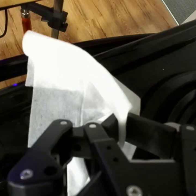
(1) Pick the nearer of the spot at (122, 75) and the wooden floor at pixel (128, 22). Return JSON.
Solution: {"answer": "spot at (122, 75)"}
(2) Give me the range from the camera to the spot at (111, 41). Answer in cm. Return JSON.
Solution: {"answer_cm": 31.0}
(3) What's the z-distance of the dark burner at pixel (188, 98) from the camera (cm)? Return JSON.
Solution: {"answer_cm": 22.4}
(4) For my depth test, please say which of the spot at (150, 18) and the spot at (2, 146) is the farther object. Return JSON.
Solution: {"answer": "spot at (150, 18)"}
